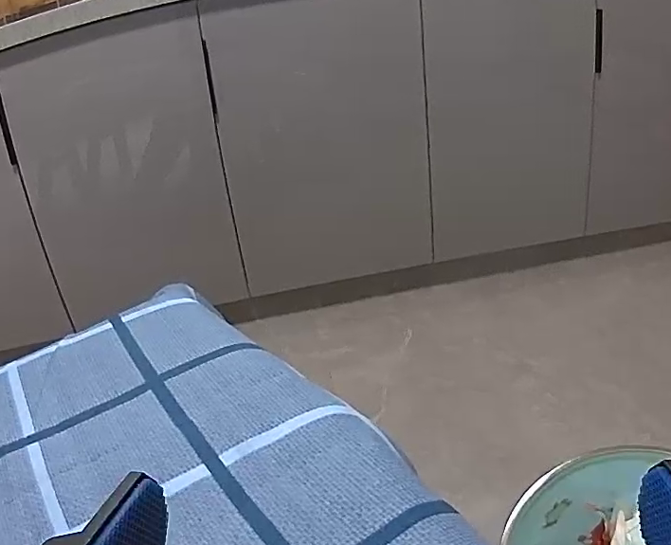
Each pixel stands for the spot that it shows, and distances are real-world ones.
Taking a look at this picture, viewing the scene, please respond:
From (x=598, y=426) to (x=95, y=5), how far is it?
1208mm

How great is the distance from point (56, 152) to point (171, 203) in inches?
10.55

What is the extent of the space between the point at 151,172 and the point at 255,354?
2.635 ft

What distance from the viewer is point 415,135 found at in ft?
3.915

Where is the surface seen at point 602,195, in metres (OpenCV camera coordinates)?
(0.654, -0.198, 1.337)

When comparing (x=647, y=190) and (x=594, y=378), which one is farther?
(x=647, y=190)

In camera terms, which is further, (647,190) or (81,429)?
(647,190)

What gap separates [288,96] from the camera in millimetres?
1110

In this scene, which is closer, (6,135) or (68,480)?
(68,480)

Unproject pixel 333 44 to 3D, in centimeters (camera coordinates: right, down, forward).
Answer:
(-1.2, -44.1, 107.5)

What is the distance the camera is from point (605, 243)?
141.4 cm

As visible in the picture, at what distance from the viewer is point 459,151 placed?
1227mm

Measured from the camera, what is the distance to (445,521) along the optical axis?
0.285 m

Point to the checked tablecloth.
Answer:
[177,539]

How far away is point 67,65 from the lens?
3.282ft

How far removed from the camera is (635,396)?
99.8 centimetres

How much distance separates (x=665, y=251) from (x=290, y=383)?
1386 millimetres

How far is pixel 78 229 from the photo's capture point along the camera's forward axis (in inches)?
45.66
